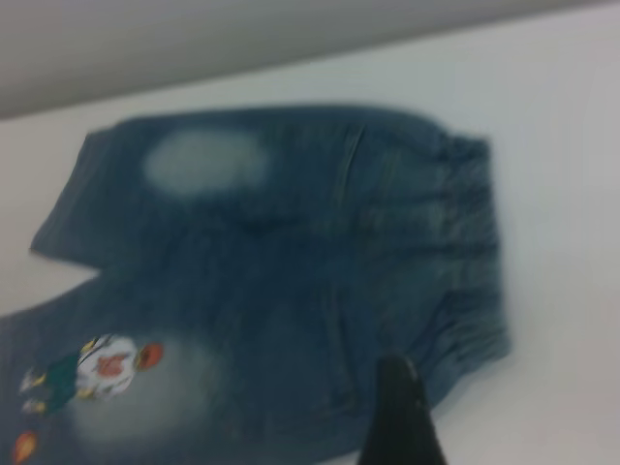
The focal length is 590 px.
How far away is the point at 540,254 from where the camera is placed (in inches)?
19.25

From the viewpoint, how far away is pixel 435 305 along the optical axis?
47.7 centimetres

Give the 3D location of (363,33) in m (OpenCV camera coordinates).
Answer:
(0.073, -0.256, 0.742)

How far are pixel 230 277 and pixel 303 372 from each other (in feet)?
0.407

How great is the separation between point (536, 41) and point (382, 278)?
320mm

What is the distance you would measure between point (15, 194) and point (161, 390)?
0.364m

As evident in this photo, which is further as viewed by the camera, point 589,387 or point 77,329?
point 77,329

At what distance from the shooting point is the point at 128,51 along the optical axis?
0.803 m

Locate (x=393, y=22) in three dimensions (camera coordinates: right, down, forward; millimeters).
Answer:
(108, -263, 726)

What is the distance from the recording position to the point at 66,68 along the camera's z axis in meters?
0.838

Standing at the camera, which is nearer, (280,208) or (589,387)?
(589,387)

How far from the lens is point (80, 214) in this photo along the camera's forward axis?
2.240 ft

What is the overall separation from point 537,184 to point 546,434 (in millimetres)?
219

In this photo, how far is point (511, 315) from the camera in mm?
467

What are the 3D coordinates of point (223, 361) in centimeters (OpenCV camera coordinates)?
(-7.0, 10.7, 50.7)

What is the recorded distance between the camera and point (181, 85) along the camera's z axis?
2.587 feet

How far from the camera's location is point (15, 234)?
69.1 centimetres

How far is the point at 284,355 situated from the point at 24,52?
607 mm

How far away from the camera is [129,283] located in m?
0.594

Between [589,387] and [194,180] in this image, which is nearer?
[589,387]

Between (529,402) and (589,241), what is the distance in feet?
0.475
